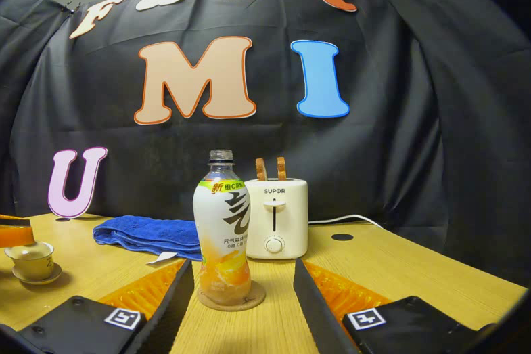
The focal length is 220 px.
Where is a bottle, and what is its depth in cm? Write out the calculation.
Position in the image: (222, 200)
Opposite edges: (197, 228), (247, 226)
Span in the image = √((247 − 197)² + (228 − 226)²) = 50 px
Physical span ≈ 5.4 cm
Depth = focal length × physical span / span in the image = 220 × 5.4 / 50 = 23.8 cm
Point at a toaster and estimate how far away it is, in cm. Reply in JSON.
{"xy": [279, 195], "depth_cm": 37.9}
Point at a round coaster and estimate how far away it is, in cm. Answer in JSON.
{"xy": [255, 297], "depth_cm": 25.0}
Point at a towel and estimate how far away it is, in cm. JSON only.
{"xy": [143, 234], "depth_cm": 46.1}
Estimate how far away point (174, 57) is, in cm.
60.9
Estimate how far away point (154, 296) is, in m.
0.093
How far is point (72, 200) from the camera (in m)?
0.627
